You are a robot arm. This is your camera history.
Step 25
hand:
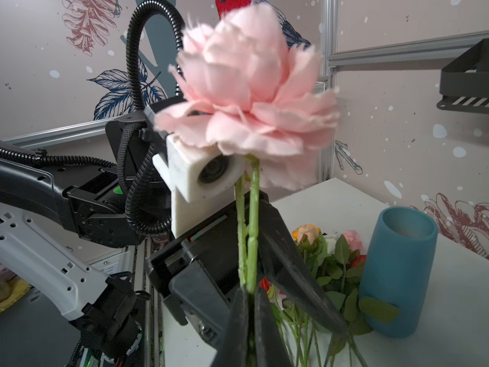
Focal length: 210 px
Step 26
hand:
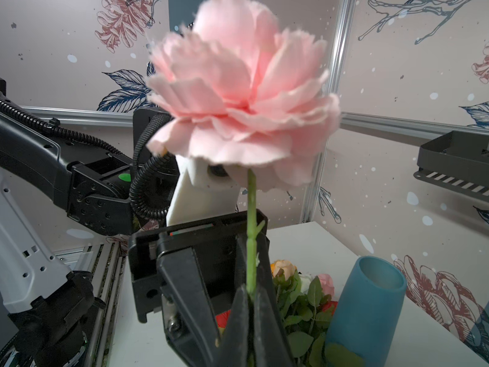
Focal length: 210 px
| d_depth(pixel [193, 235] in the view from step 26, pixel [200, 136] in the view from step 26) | 7 cm |
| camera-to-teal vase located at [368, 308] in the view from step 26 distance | 31 cm |
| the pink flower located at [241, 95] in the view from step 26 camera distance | 6 cm |
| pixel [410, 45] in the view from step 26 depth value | 53 cm |
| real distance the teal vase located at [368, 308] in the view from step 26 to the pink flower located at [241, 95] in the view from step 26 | 37 cm |
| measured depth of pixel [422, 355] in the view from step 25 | 34 cm |
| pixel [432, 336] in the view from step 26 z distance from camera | 46 cm |
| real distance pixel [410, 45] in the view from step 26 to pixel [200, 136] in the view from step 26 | 73 cm |
